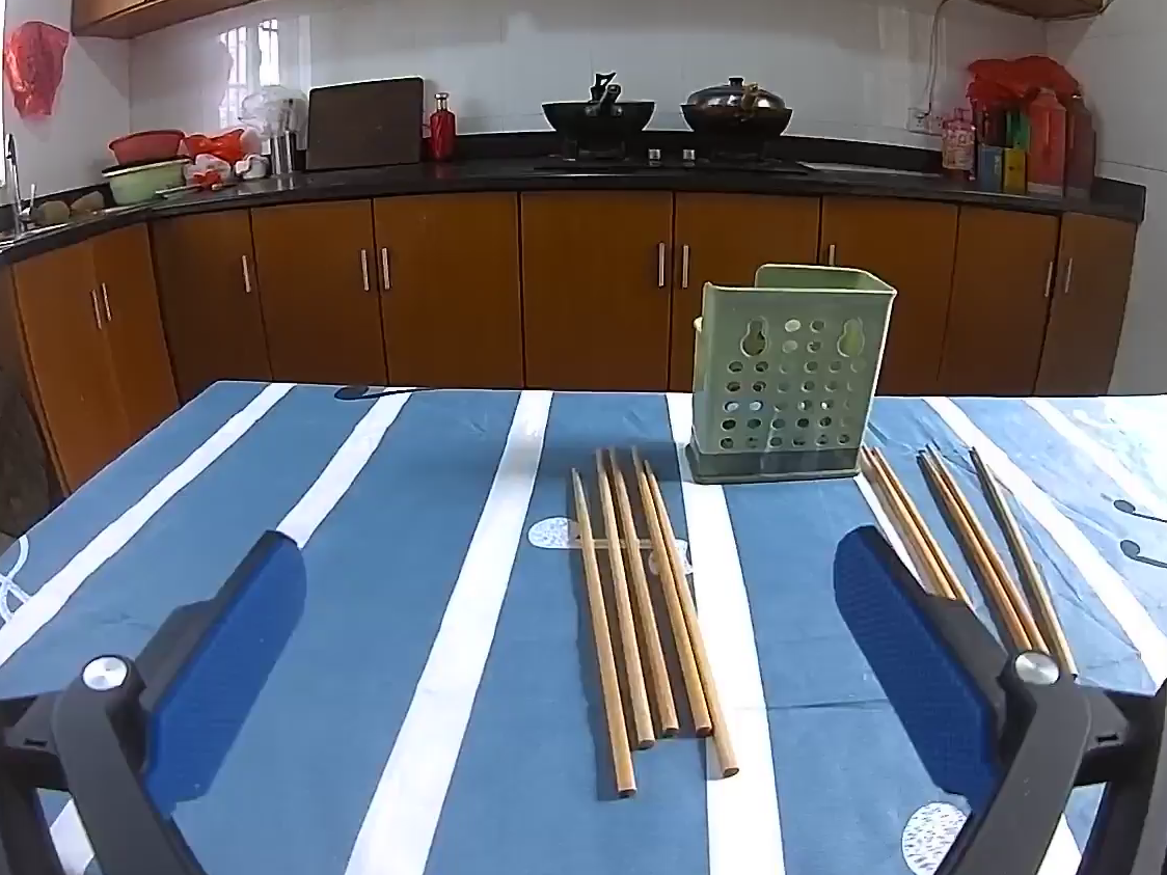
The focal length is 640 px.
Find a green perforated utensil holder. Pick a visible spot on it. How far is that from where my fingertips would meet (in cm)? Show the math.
Where the fingertips would meet: pixel (572, 526), depth ~ 13.1 cm
Green perforated utensil holder: pixel (791, 346), depth ~ 39.5 cm
Ahead = object depth - fingertip depth = 39.5 - 13.1 = 26.4 cm
Right of the fingertips ~ 14.1 cm
Down from the fingertips ~ -4.4 cm
Total distance = sqrt(ahead**2 + right**2 + down**2) = sqrt(26.4**2 + 14.1**2 + (-4.4)**2) = 30.3 cm
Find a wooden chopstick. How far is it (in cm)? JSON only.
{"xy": [676, 566], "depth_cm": 33.6}
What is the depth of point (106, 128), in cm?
185.5
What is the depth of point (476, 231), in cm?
152.3
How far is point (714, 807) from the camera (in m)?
0.197
